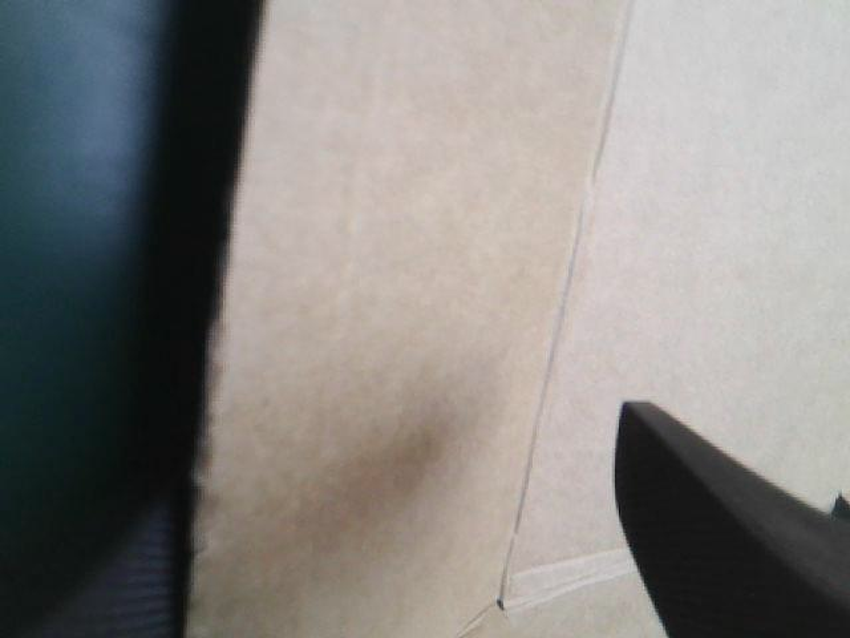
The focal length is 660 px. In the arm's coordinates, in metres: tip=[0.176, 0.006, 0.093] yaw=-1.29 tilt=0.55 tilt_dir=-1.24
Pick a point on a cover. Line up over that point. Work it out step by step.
Cover: pixel (67, 201)
Spot straight below the gripper: (370, 407)
Error right in the picture ~ -0.048 m
Error up in the picture ~ 0.050 m
Picture right, in the arm's axes = (cos(yaw), sin(yaw)) = (cos(-1.29), sin(-1.29)) = (0.277, -0.961)
Picture up, in the arm's axes = (-sin(yaw), cos(yaw)) = (0.961, 0.277)
Move = error right * picture right + error up * picture up = -0.048 * (0.277, -0.961) + 0.050 * (0.961, 0.277) = (0.035, 0.060) m
Goal = tip + move = (0.176, 0.006) + (0.035, 0.060) = (0.211, 0.066) m
Distance to move = sqrt(0.035**2 + 0.060**2) = 0.069 m
Lined up to begin with (within 0.02 m)? 0.069 >= 0.02, so no
